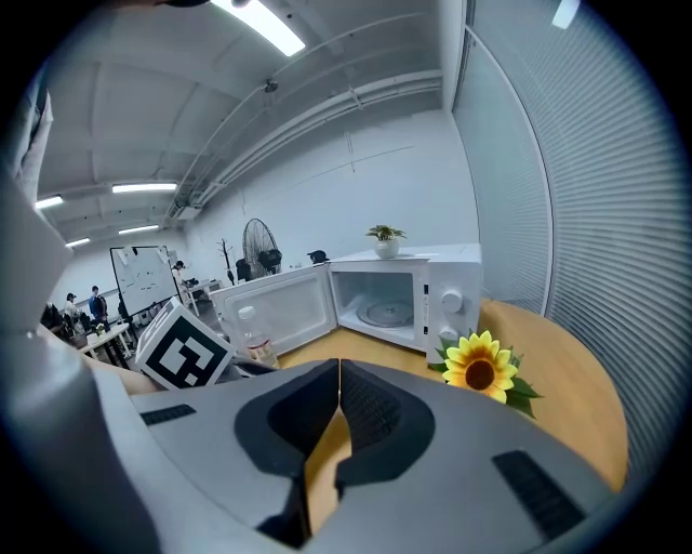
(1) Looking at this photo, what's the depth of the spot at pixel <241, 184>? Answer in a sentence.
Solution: The distance from the camera to the spot at pixel <241, 184> is 9.3 feet.
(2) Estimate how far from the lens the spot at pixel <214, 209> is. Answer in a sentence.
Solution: Looking through the camera, the spot at pixel <214, 209> is about 11.1 feet away.
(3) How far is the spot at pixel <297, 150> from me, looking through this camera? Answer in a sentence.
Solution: The spot at pixel <297, 150> is at a depth of 7.3 feet.
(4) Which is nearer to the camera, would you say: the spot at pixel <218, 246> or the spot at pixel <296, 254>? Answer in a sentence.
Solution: In this photo, of the spot at pixel <218, 246> and the spot at pixel <296, 254>, the one closer to the camera is the spot at pixel <296, 254>.
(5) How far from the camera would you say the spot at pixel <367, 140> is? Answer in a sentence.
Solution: The picture puts the spot at pixel <367, 140> at a depth of 6.0 feet.
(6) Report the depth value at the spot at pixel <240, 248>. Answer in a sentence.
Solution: The spot at pixel <240, 248> is at a depth of 10.4 feet.
